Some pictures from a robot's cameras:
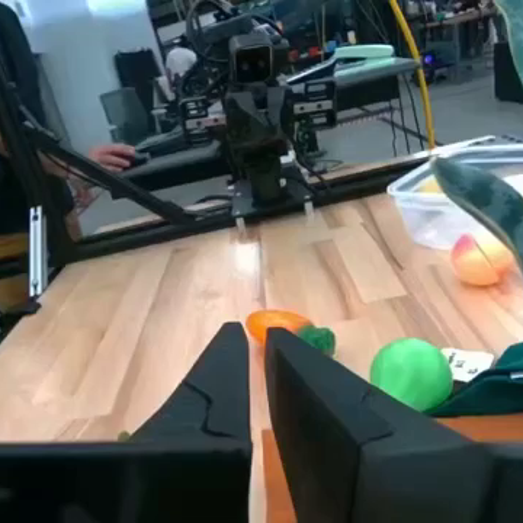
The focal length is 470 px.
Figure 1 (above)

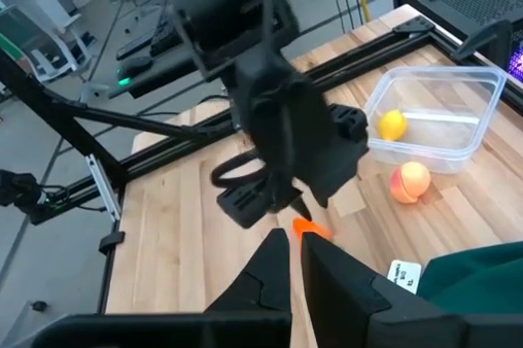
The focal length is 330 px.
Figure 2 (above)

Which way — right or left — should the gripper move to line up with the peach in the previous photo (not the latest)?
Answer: right
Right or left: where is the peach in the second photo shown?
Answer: right
